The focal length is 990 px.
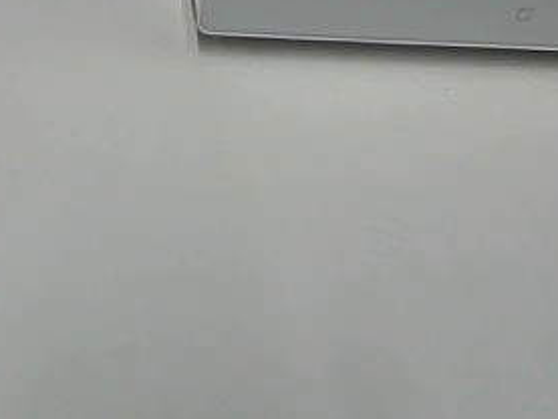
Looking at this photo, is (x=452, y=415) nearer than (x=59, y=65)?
Yes

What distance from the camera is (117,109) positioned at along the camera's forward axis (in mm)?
495

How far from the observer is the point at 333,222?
465 millimetres

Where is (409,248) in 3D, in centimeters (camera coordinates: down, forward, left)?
(1.8, 46.0, -6.0)

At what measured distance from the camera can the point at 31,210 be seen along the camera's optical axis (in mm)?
450

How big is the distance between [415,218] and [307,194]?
5.2 cm

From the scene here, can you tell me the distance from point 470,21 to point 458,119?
53mm

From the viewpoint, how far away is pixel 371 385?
41.3cm

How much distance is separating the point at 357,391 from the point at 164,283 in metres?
0.10

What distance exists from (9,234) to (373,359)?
16.9cm

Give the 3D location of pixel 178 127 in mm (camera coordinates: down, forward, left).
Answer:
(-41, 492, 50)

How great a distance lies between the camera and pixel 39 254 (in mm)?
435

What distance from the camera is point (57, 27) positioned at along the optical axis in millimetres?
528

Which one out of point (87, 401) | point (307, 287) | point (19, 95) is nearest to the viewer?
point (87, 401)

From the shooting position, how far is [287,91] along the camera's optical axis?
51.6 cm

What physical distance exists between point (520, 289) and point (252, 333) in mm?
123

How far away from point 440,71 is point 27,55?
220 millimetres

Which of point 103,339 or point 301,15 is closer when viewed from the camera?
point 103,339

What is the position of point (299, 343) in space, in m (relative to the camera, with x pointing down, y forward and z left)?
(0.056, 0.422, -0.008)

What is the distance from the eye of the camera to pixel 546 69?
1.797 feet

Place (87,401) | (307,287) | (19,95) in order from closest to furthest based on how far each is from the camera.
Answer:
(87,401) → (307,287) → (19,95)

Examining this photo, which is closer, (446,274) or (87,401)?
(87,401)

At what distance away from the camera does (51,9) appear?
1.762ft
